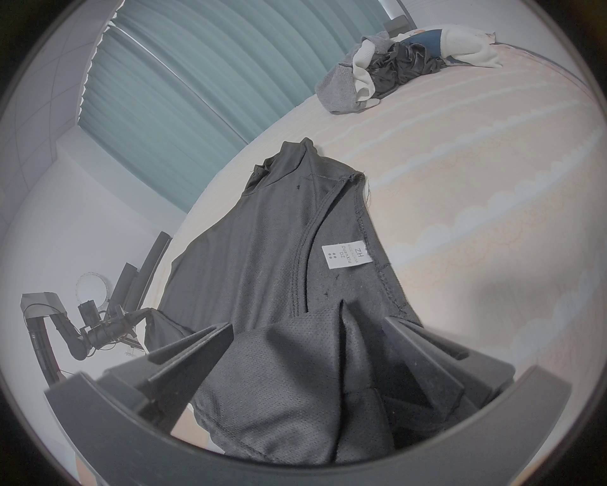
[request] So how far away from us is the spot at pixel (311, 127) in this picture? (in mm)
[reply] Somewhere near 361 mm.
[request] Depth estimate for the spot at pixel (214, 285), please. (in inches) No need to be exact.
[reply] I'd estimate 9 in.
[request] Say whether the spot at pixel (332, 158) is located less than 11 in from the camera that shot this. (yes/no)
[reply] yes
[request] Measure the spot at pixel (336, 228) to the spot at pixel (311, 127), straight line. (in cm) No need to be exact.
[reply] The distance is about 35 cm.
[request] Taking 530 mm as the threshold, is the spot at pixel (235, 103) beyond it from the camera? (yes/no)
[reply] yes
